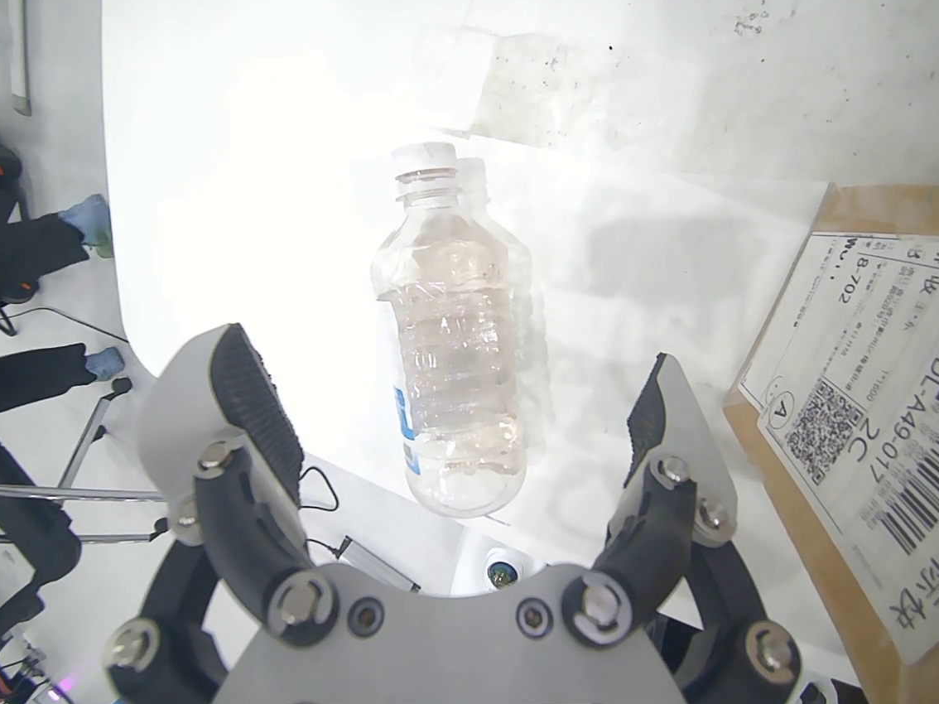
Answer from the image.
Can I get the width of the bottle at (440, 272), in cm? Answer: I'd estimate 6.0 cm.
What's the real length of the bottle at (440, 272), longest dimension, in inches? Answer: It comes to about 7.0 in.
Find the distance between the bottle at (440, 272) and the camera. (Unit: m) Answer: Around 0.170 m.
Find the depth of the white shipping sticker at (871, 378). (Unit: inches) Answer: Depth: 4.1 in.
